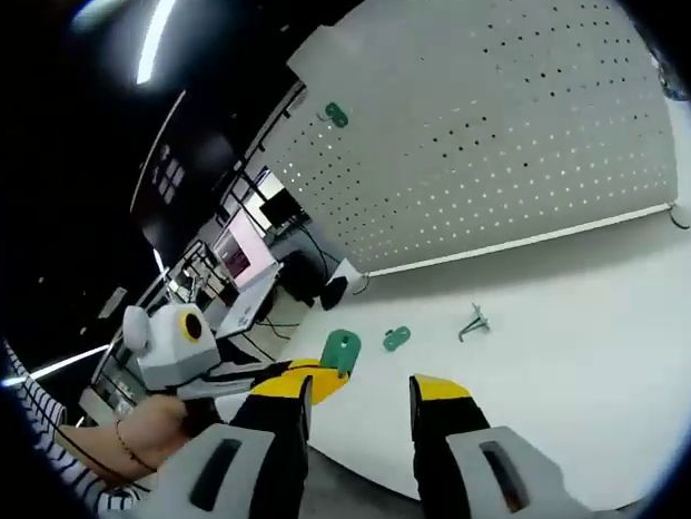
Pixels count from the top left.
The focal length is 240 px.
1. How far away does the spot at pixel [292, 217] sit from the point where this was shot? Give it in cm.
300.2 centimeters
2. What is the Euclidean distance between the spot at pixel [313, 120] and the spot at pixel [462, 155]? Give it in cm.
23.8 centimeters
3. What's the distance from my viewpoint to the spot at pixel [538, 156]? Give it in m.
0.202 meters
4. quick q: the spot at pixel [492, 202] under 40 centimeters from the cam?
yes
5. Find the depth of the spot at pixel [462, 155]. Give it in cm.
26.5 centimeters
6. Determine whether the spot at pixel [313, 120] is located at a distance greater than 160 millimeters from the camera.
yes
